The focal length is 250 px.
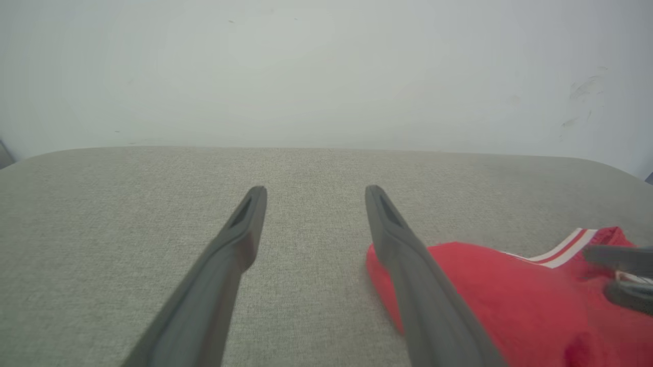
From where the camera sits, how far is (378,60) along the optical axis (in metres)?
0.51

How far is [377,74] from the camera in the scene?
529 mm

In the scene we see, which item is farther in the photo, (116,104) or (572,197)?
(116,104)

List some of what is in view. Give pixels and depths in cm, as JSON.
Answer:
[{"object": "pale wall", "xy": [327, 76], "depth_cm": 51.9}]

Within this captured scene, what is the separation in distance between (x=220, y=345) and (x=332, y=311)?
0.426 ft

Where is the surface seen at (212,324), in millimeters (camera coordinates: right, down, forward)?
(-28, 37, 61)

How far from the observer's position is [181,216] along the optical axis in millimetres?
243

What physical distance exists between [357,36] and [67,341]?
21.97 inches

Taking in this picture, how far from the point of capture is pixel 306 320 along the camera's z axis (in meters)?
0.17

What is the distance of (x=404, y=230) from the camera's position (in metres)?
0.08

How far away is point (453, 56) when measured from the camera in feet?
1.72

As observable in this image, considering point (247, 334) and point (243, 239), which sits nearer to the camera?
point (243, 239)

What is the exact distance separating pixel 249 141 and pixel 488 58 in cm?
56.5

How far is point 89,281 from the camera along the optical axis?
17.9 centimetres

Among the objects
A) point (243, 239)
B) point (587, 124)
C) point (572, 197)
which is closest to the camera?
point (243, 239)

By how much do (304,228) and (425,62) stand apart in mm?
471

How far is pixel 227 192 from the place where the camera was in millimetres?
280

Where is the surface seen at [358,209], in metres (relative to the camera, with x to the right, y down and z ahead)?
(0.037, 0.037, 0.270)
